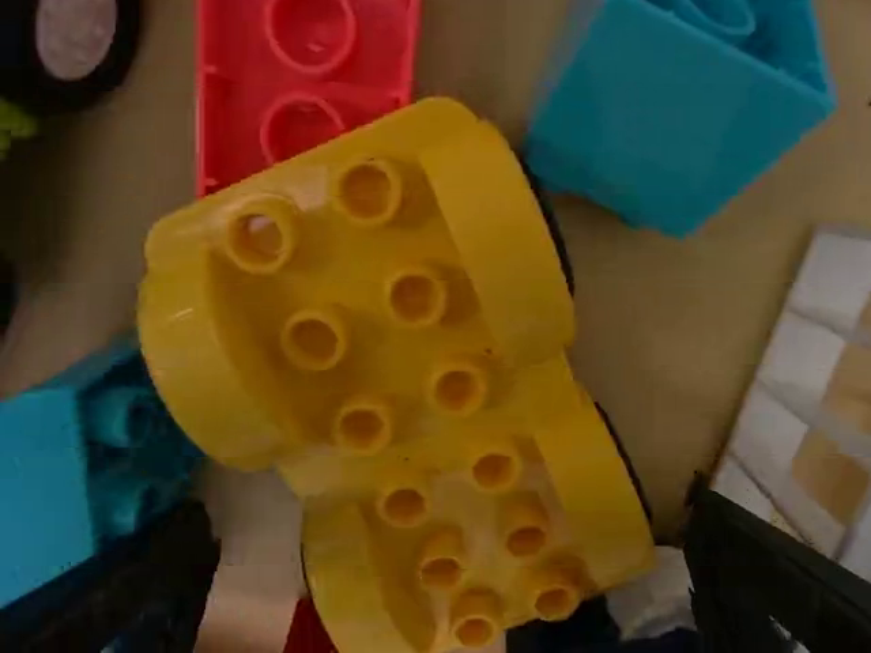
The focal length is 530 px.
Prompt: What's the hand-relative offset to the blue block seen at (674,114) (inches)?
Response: Shift 1 in right, 3 in up and 1 in forward.

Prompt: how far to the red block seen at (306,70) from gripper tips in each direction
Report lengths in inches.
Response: 1 in left, 3 in up and 1 in forward.

